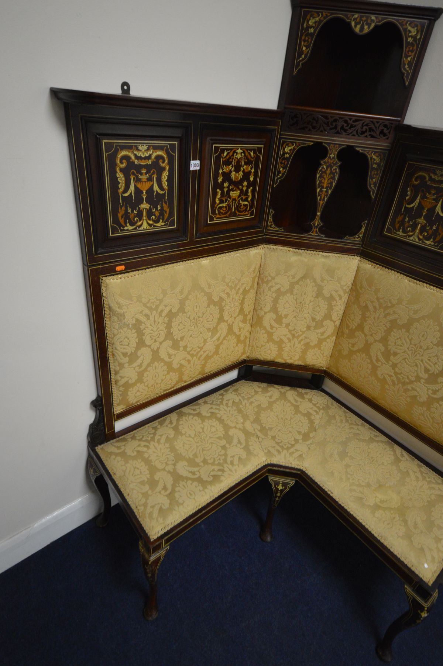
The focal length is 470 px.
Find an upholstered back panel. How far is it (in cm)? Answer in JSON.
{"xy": [178, 323], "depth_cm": 154.7}
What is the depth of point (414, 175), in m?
1.474
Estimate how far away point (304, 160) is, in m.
1.685
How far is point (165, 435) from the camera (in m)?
1.622
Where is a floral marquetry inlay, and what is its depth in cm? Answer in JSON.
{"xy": [360, 28], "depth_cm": 139.6}
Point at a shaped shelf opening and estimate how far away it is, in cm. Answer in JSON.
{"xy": [354, 66], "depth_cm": 157.7}
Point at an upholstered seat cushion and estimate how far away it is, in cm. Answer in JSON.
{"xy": [210, 449], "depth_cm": 160.0}
